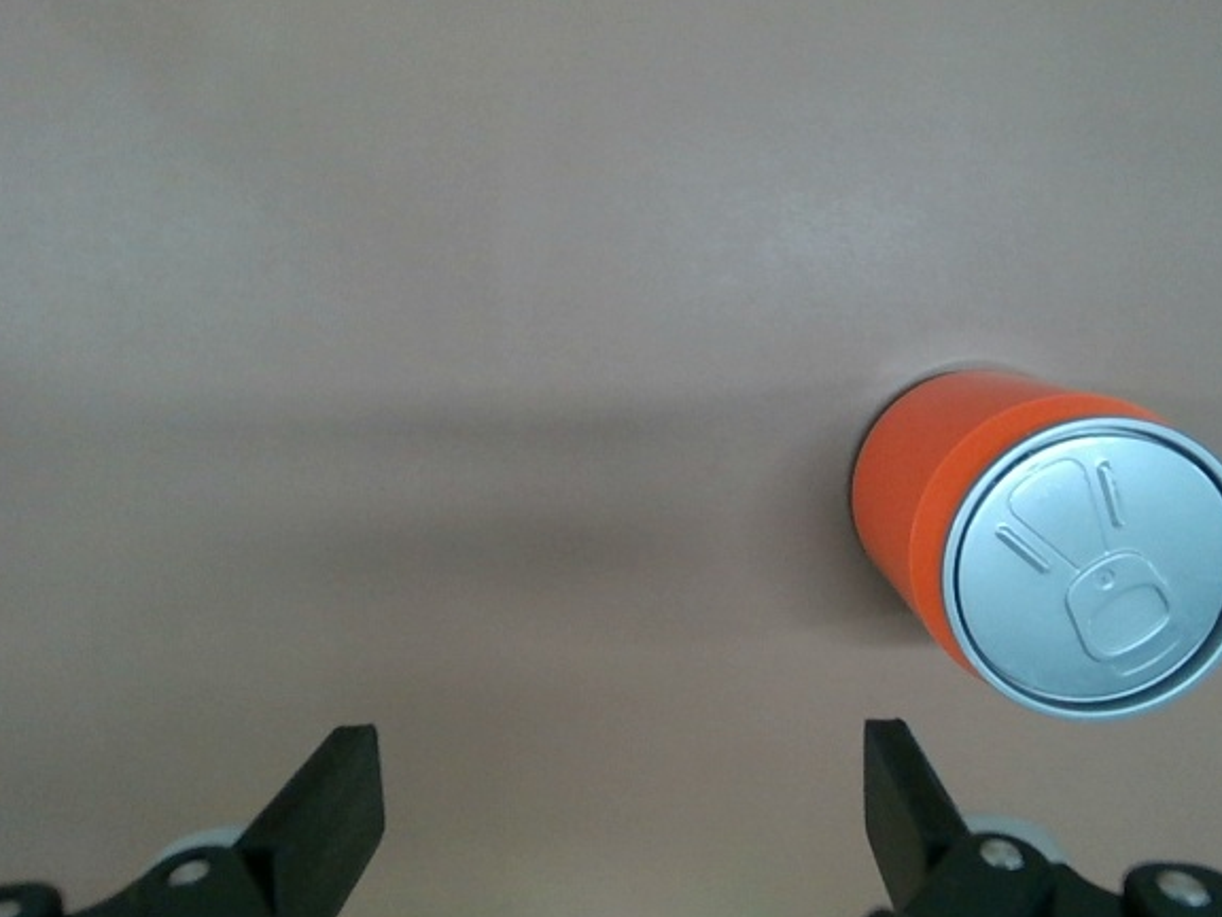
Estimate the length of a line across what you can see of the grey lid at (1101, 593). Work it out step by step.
Physical size ≈ 16.5 cm
Edges: (1101, 419), (1101, 716)
Apparent size = 716 - 419 = 297 px
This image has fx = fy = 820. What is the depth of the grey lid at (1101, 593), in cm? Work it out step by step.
Distance from the camera = focal length * physical size / apparent size = 820 * 16.5 / 297 = 45.6 cm
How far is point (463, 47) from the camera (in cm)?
58.3
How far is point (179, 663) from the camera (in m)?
0.662
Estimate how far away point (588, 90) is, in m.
0.587
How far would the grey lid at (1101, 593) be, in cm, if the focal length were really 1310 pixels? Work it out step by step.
Distance from the camera = focal length * physical size / apparent size = 1310 * 16.5 / 297 = 72.8 cm
